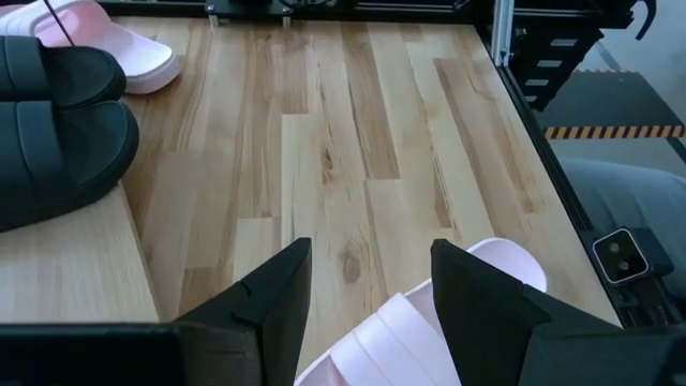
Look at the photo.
(1) Does the black slides lie on the left-hand or right-hand side of the gripper?
Solution: left
(2) To point directly at the black slides, which way does the arm need to shift in the wrist camera view, upward or downward?
Solution: up
(3) How far do you have to raise or lower the gripper, in its own frame, to point straight at the pink slide? Roughly is fine.
Solution: 12 centimetres down
(4) How far to go forward till I'm level with the pink slide? Roughly is fine.
Solution: 10 centimetres
(5) Must the jaws be moved left so they line up with the pink slide? Reply YES or NO.
Solution: NO
(6) Looking down the gripper's axis, how far ahead of the tips is the black slides? Roughly is fine.
Solution: 19 centimetres
